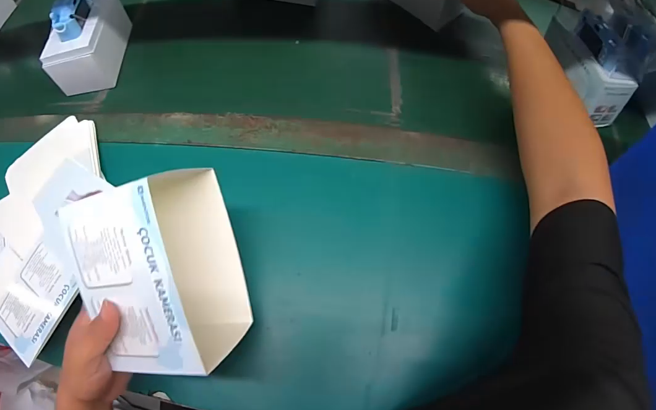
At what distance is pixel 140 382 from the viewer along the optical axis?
34.3cm

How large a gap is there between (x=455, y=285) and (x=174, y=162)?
0.362 metres

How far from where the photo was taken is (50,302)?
1.077 feet

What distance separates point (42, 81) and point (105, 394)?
0.556 meters

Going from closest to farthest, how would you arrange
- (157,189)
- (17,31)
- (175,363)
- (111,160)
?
(175,363) < (157,189) < (111,160) < (17,31)

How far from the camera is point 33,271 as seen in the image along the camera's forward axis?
342mm

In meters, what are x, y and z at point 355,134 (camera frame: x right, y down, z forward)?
(0.035, -0.086, 0.463)

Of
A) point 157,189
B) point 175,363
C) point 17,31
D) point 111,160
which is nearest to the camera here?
point 175,363

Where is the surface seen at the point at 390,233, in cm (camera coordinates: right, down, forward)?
(6.9, 3.1, 41.4)

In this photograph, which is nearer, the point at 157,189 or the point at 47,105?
the point at 157,189

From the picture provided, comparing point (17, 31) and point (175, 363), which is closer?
point (175, 363)

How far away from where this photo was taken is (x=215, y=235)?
322mm

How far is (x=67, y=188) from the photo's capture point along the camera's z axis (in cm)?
39.0

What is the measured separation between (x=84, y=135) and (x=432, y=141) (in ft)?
1.504

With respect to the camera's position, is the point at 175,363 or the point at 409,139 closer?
the point at 175,363

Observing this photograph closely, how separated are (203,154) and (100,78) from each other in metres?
0.213

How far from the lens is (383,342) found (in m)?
0.384

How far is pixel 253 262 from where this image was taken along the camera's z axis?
1.334 ft

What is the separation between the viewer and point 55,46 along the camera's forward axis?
1.317 ft

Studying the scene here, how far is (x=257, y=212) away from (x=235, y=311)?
0.127 m

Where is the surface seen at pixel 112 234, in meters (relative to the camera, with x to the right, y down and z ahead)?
(-0.148, 0.020, 0.233)

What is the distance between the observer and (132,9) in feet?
1.817

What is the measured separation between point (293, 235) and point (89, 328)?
9.20 inches
